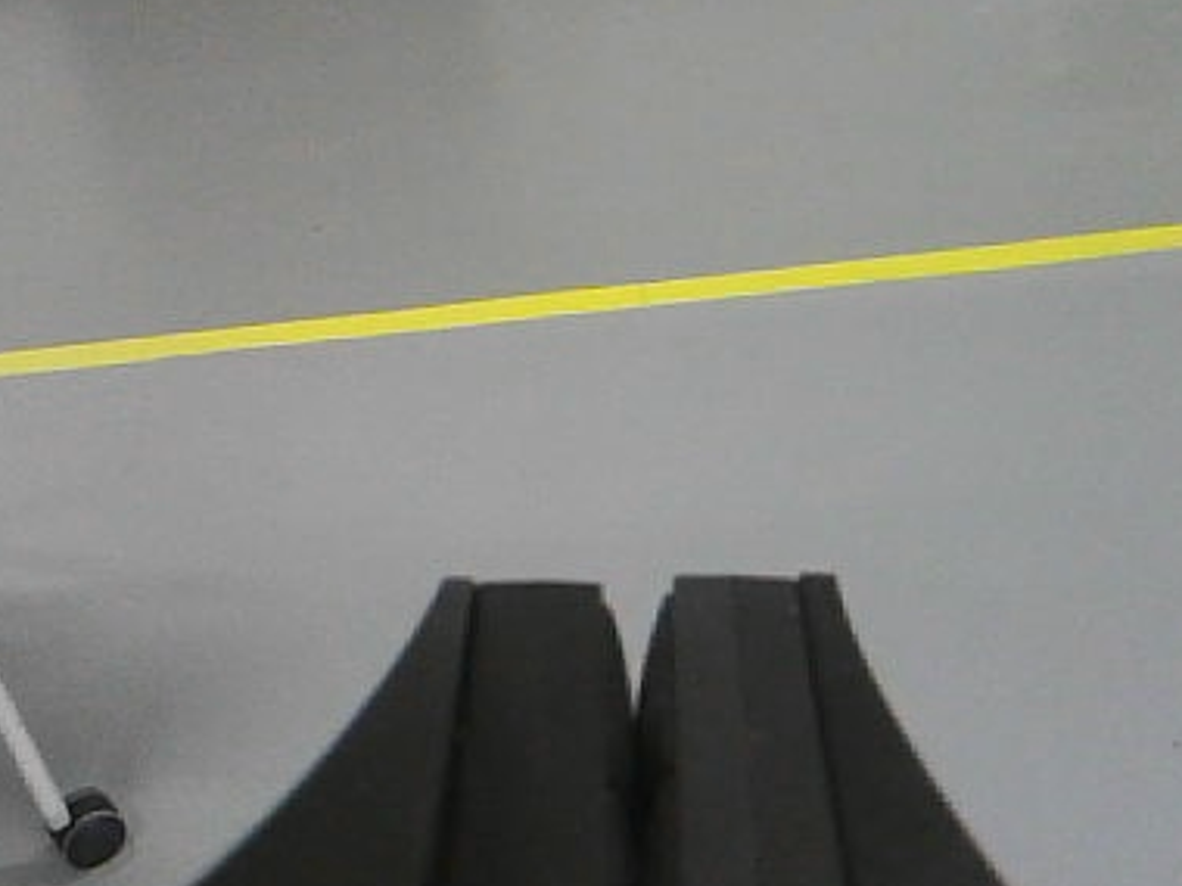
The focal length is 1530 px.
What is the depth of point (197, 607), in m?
1.47
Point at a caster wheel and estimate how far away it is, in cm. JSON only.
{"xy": [91, 840], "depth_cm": 120.8}
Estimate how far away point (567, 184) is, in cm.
212.8
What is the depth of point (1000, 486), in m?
1.48
